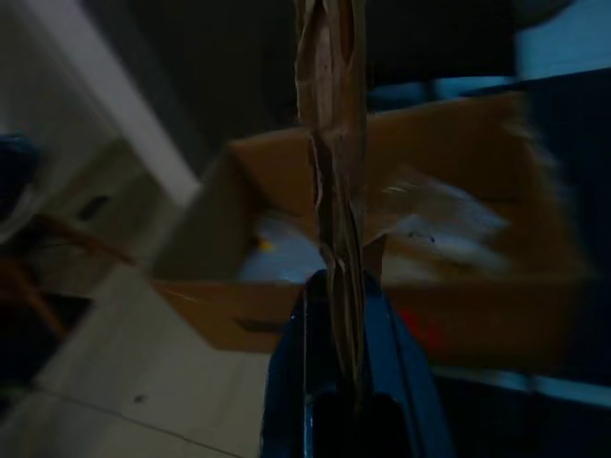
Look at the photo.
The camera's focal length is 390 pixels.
The actual distance between the point at (x=160, y=136) and the point at (x=165, y=19) is close to 10.9in.
From the viewpoint of this photo, the point at (x=160, y=136) is 39.0in away.
The point at (x=198, y=59) lies at a distance from the point at (x=185, y=20) of about 3.1in.
